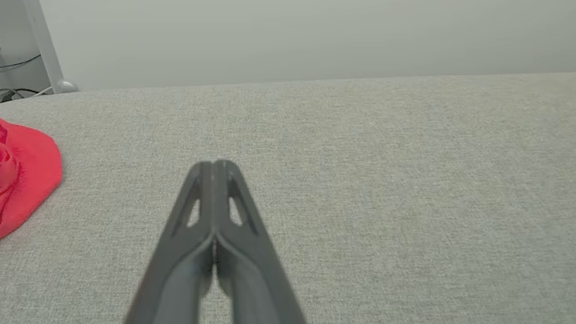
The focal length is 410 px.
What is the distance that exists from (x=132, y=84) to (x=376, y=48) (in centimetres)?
42.4

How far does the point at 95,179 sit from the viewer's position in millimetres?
315

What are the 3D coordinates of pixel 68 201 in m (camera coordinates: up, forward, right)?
(-0.032, 0.294, -0.171)

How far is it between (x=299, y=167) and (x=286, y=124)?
0.07 metres

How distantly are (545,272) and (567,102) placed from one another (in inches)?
9.45

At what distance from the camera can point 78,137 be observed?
362 mm

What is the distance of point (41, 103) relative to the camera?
423 mm

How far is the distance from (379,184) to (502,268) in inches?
3.59

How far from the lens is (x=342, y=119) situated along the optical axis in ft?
1.31

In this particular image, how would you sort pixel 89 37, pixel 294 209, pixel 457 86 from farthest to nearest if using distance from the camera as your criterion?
1. pixel 89 37
2. pixel 457 86
3. pixel 294 209

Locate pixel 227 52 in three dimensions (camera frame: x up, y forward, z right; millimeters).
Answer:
(187, 678, -101)

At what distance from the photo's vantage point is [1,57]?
131.6 centimetres

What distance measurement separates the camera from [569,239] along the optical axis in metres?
0.30

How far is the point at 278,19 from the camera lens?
0.65 meters

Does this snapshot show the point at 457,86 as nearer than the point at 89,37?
Yes

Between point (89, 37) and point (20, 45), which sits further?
point (20, 45)

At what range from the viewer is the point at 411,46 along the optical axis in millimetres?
700

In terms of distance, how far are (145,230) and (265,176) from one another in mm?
103

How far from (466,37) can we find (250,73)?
1.118 feet

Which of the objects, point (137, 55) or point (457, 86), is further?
point (137, 55)

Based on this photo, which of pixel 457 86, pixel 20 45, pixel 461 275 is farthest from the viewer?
pixel 20 45

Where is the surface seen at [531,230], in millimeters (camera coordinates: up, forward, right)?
(-44, 305, 157)

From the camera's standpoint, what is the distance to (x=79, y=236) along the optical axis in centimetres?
27.0
